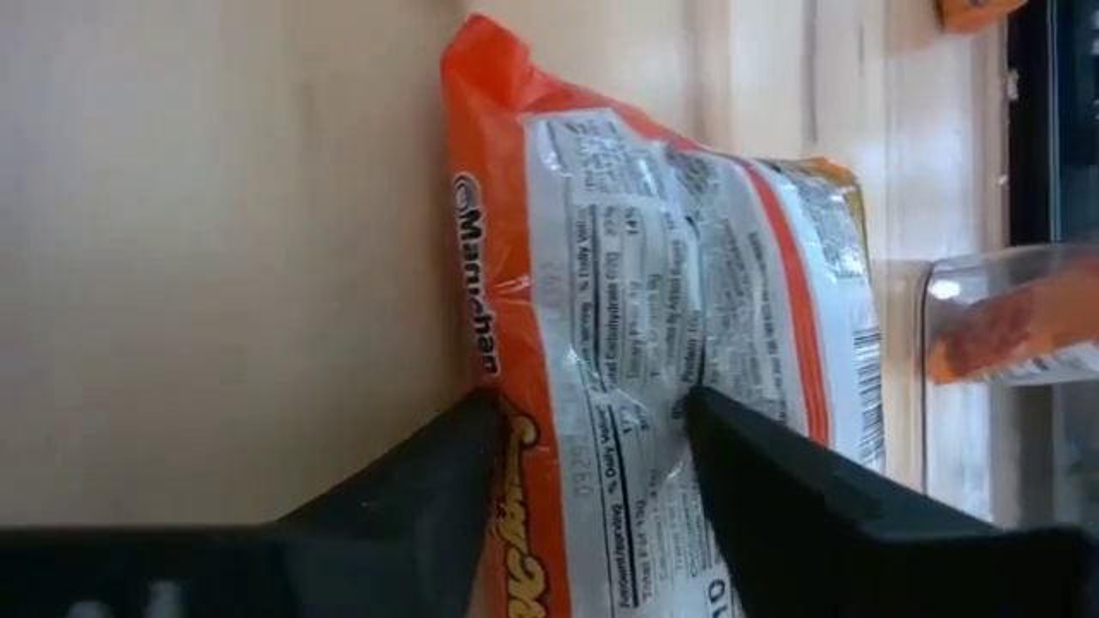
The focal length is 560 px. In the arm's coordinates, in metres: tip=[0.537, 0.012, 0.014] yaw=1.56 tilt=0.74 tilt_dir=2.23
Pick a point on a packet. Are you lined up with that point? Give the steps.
Packet: at (665, 277)
Spot straight below the gripper: (600, 406)
Gap right in the image ≈ 0.002 m
Gap up in the image ≈ 0.023 m
Image right, in the arm's axes = (cos(yaw), sin(yaw)) = (cos(1.56), sin(1.56)) = (0.011, 1.000)
Image up, in the arm's axes = (-sin(yaw), cos(yaw)) = (-1.000, 0.011)
Move = gap right × image right + gap up × image up = 0.002 × (0.011, 1.000) + 0.023 × (-1.000, 0.011) = (-0.023, 0.002) m
New position = tip + move = (0.537, 0.012) + (-0.023, 0.002) = (0.514, 0.014) m
Distance to move = √((-0.023)² + 0.002²) = 0.023 m
Lined up (within 0.02 m)? 0.023 ≥ 0.02, so no
